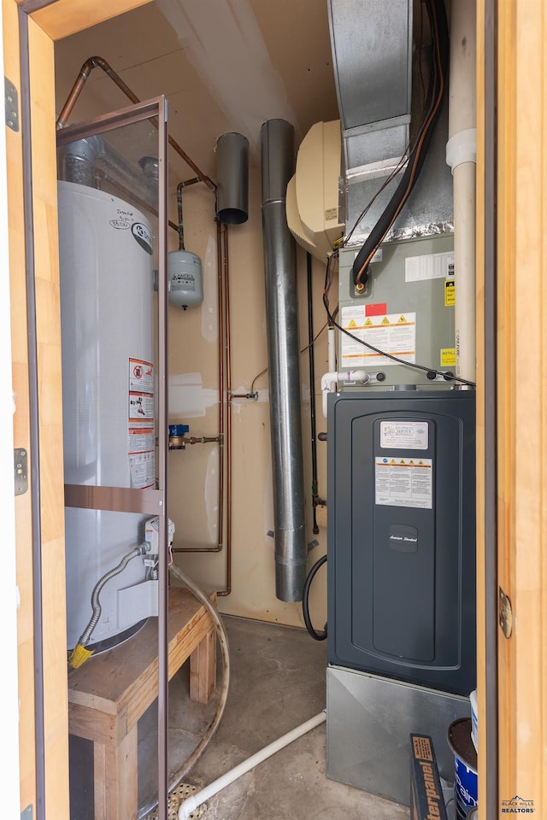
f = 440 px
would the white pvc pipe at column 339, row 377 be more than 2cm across Yes
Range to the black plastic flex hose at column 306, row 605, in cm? Looks like 155.4cm.
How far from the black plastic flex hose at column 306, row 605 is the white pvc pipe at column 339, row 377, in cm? 82.4cm or so.
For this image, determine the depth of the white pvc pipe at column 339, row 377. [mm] Close to 1361mm.
